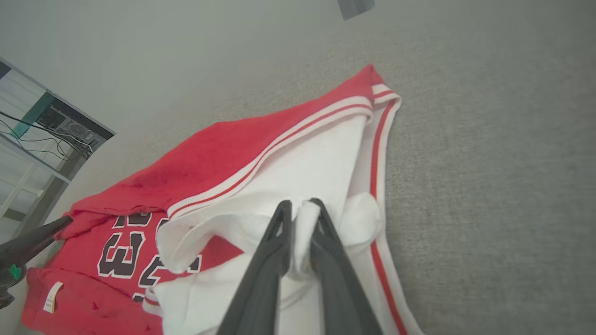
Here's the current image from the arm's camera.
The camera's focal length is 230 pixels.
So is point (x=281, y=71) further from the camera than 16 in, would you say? Nope.
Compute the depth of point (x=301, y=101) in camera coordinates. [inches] Somewhere near 7.8 in.
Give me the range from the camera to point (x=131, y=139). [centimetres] Around 40.4 cm.
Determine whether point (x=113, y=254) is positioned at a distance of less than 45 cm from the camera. Yep.
